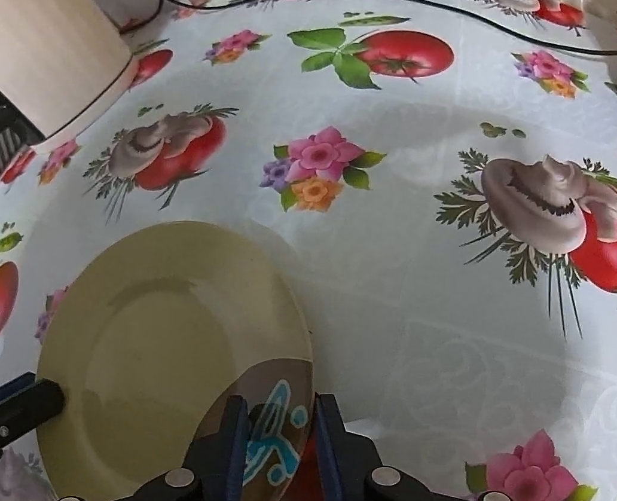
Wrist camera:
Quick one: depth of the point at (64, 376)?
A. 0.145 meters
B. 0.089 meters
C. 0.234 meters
A.
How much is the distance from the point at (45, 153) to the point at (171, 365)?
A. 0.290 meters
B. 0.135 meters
A.
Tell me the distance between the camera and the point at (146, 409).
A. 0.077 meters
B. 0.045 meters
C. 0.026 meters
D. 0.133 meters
D.
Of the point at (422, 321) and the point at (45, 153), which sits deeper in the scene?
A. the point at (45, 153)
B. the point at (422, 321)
A.
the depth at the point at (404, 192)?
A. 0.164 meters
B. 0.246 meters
A.
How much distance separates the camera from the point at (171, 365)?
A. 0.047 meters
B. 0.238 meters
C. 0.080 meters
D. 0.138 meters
D.
